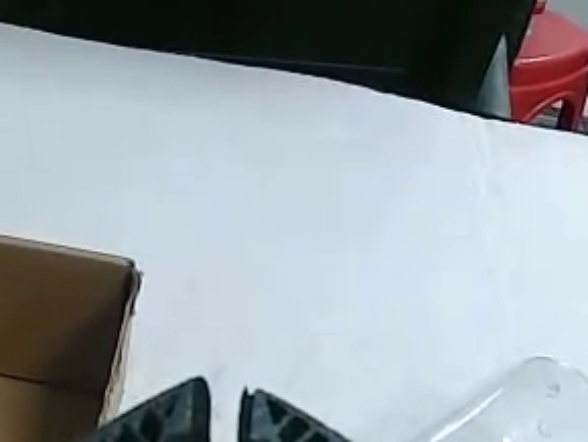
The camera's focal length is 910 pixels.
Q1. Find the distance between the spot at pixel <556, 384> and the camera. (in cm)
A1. 31.8 cm

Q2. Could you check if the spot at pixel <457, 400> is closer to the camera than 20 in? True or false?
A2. true

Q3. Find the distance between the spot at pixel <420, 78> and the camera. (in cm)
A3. 61.5 cm

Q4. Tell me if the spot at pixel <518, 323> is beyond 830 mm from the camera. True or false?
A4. false

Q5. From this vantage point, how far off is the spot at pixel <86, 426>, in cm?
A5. 26.3 cm

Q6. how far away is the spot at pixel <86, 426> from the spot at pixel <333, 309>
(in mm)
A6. 105 mm

